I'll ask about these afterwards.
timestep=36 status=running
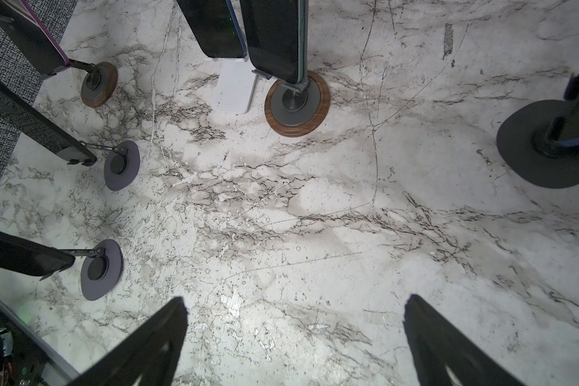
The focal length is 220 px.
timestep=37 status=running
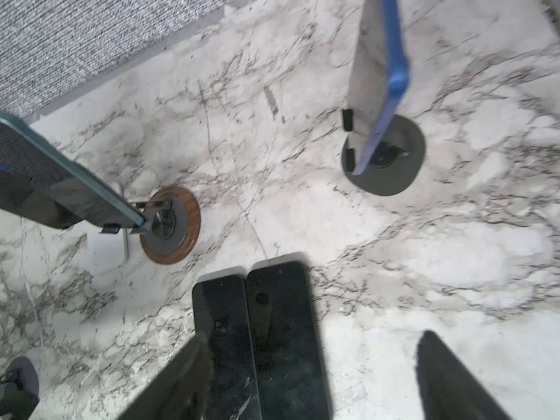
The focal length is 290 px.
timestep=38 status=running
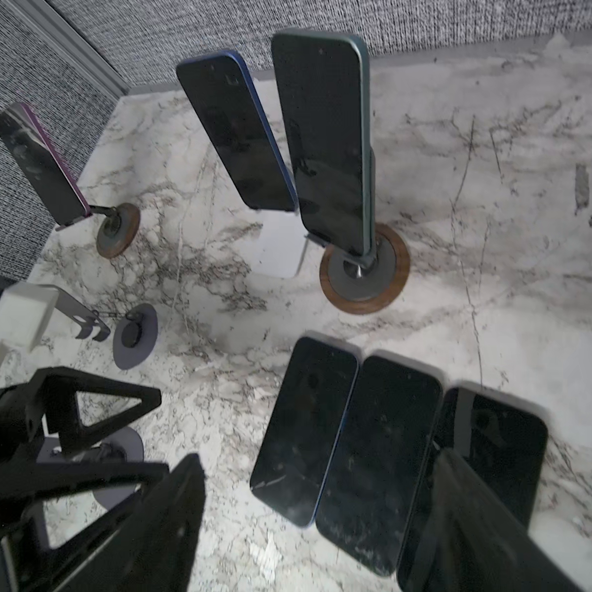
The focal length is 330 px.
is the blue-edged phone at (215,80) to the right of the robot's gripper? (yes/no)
No.
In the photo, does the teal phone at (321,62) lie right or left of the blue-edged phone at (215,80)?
Right.
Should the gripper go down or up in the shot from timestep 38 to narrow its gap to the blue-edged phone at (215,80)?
Up.
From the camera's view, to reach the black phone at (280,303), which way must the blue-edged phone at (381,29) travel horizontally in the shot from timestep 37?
Left.
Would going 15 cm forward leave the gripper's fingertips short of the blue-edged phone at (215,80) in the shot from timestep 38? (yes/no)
Yes.
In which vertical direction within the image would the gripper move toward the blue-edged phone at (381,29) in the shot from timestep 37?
Up.
